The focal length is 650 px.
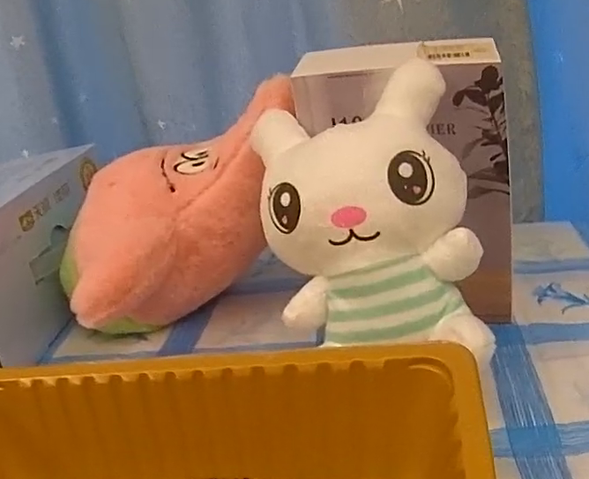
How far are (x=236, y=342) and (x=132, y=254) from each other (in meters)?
0.102

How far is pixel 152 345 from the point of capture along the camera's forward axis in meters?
0.491

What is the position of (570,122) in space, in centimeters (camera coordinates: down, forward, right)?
(-12.7, 61.4, 27.3)

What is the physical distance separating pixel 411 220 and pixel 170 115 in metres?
0.453

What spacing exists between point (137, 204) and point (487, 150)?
0.246 m

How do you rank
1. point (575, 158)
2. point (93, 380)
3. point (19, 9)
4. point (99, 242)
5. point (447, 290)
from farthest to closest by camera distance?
1. point (19, 9)
2. point (575, 158)
3. point (99, 242)
4. point (447, 290)
5. point (93, 380)

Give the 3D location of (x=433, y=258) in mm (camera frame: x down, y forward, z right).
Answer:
(9, 361, 77)

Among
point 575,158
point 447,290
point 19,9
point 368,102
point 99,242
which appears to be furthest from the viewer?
point 19,9

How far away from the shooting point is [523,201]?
0.632 meters

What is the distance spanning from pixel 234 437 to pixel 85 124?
59.0 centimetres

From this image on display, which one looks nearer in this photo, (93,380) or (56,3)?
(93,380)

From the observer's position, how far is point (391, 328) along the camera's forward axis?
14.24 inches

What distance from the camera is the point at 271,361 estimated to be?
12.01 inches

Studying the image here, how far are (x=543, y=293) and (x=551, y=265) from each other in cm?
5.2

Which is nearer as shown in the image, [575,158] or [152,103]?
[575,158]

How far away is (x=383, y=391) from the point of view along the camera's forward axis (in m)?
0.298

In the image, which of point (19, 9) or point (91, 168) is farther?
point (19, 9)

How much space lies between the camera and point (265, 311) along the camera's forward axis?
0.513m

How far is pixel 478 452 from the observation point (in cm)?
23.5

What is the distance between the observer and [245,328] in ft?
1.622

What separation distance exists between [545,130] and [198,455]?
477mm

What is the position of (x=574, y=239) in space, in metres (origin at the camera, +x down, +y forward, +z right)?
(-0.010, 0.572, 0.257)

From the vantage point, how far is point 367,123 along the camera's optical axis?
14.78 inches
